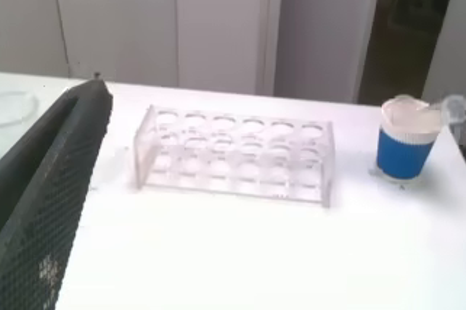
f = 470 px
Could you tell me how long the blue-banded white paper cup is in the real world? Measure in inches. Use a full sentence. The maximum extent of the blue-banded white paper cup is roughly 4.1 in.
Find the true width of the blue-banded white paper cup. Measure in inches. Use a full sentence. Measured across, the blue-banded white paper cup comes to 2.6 in.
